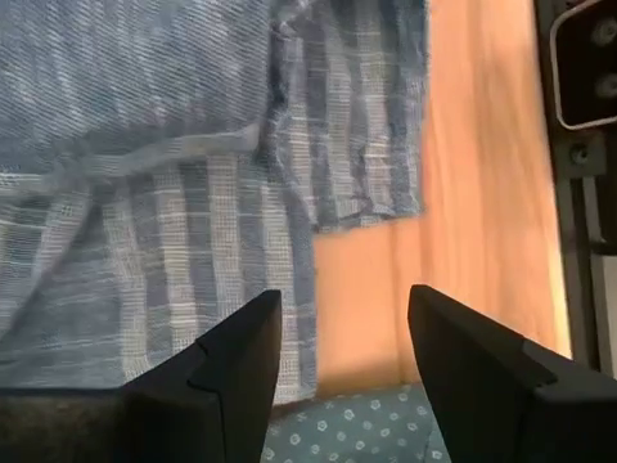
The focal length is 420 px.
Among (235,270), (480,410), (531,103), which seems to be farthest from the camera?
(531,103)

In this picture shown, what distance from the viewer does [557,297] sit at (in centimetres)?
17.6

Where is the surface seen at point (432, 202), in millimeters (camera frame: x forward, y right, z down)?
(165, 49, -11)

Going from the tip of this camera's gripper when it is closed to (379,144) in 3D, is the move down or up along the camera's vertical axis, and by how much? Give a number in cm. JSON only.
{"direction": "up", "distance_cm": 5.1}

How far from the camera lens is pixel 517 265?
173mm

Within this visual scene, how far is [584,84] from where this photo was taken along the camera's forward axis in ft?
0.492

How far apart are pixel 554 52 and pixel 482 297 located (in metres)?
0.100

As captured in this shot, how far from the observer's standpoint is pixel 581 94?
15.2cm

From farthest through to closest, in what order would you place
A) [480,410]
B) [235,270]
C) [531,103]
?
1. [531,103]
2. [235,270]
3. [480,410]

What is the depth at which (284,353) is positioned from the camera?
0.131 m

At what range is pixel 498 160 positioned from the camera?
16.9 centimetres

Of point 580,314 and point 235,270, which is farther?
point 580,314

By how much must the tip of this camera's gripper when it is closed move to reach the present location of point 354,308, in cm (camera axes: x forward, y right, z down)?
(5.2, 0.7, 1.0)

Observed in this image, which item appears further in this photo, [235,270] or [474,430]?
[235,270]

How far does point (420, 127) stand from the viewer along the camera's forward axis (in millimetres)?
155

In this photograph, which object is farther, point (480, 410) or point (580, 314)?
point (580, 314)

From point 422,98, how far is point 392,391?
10.8cm

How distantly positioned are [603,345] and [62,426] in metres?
0.214

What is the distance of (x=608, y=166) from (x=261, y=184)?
0.435 feet

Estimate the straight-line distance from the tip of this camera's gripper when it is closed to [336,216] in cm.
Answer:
5.0

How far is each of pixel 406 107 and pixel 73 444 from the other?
142 mm

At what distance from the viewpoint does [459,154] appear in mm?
167

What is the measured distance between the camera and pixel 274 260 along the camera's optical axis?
0.449 feet

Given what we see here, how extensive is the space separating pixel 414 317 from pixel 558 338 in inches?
4.32

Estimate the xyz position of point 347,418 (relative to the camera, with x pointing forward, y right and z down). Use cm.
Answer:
(14.7, 1.4, 6.6)

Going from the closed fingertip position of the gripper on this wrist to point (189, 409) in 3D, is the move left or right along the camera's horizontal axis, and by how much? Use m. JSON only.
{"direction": "left", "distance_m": 0.024}

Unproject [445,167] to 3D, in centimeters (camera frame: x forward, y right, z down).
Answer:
(16.6, 5.5, -2.5)
